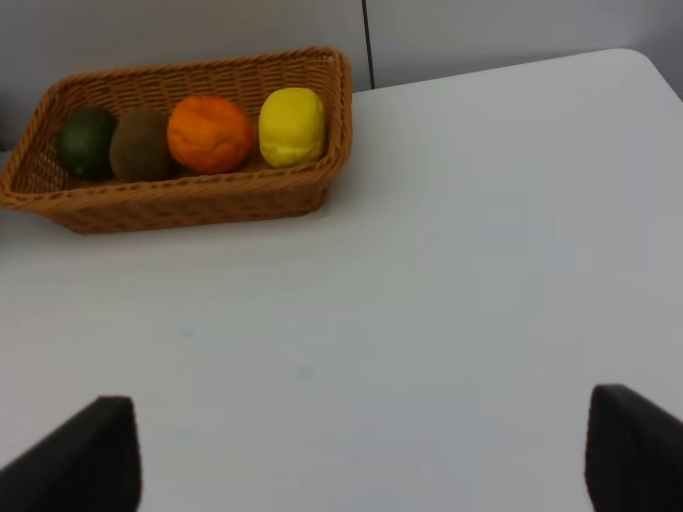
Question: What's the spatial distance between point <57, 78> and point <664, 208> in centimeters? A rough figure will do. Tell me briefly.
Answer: The distance separating point <57, 78> and point <664, 208> is roughly 60 cm.

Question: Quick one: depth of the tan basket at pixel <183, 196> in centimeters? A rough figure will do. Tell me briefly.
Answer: The distance from the camera to the tan basket at pixel <183, 196> is 50 cm.

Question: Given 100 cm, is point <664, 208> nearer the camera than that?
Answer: Yep

